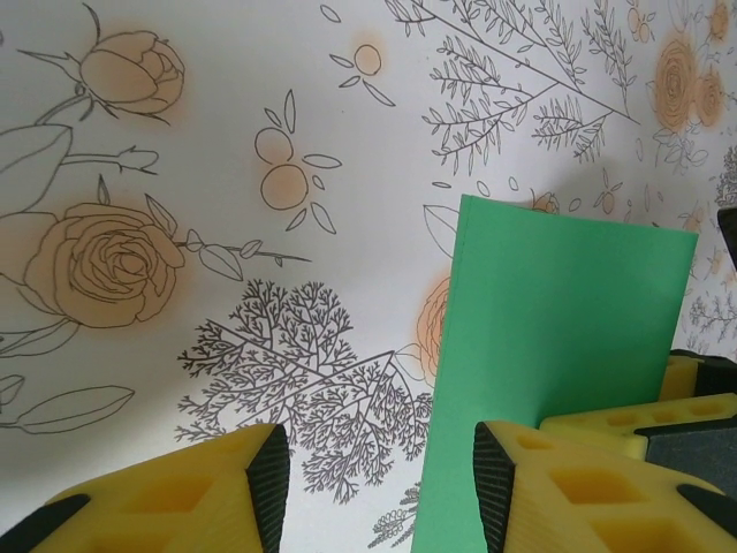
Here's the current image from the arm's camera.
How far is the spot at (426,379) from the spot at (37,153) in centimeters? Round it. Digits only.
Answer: 12
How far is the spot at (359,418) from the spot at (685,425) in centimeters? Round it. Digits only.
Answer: 10
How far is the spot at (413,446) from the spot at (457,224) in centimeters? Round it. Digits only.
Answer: 7
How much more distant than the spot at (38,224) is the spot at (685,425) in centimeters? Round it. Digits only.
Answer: 5
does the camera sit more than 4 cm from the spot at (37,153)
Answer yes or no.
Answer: Yes
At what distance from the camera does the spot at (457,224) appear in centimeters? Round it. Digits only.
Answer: 15
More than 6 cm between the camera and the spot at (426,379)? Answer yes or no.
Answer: Yes
